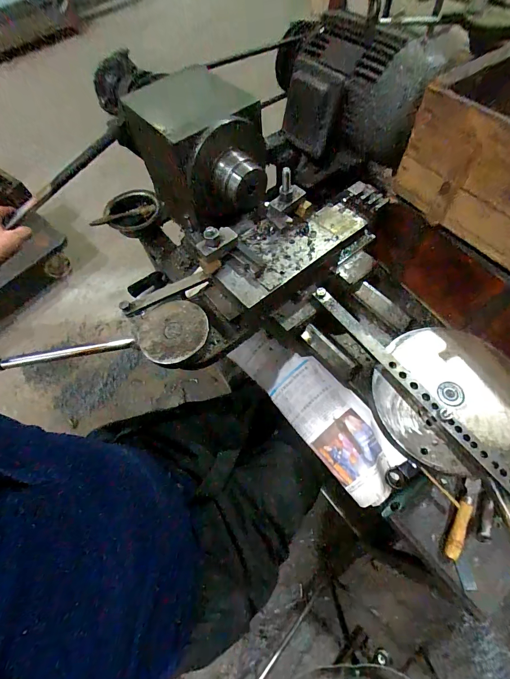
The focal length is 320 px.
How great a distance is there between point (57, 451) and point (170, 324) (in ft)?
0.806

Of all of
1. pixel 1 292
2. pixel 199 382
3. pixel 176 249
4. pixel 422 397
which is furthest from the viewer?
pixel 1 292

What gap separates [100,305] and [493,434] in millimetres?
1691

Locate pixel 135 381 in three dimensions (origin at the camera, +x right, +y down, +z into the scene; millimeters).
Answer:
(-554, 193, 1469)

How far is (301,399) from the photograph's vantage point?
537 mm

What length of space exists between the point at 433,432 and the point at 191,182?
1.872ft

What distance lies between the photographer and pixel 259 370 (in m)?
0.588

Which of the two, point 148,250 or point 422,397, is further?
point 148,250

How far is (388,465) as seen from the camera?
491 millimetres

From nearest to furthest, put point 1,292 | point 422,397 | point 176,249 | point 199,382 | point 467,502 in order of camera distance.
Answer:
1. point 422,397
2. point 467,502
3. point 176,249
4. point 199,382
5. point 1,292

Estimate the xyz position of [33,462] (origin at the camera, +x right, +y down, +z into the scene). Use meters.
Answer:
(-0.306, 0.171, 0.438)

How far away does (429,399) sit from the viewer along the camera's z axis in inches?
15.44

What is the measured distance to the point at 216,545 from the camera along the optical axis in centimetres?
45.2

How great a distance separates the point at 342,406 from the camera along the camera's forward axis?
20.15 inches

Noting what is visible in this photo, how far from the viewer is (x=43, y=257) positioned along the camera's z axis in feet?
5.447

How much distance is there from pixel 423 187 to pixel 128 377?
136.9cm

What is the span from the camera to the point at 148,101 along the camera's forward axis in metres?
0.547

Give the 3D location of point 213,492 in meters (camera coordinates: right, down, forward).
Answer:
(-0.063, 0.236, 0.487)

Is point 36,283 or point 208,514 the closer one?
point 208,514

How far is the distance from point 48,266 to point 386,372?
1.810 m

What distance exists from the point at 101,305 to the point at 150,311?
1.348 m

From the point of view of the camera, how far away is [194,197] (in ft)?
2.092

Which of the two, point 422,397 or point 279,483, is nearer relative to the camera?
point 422,397
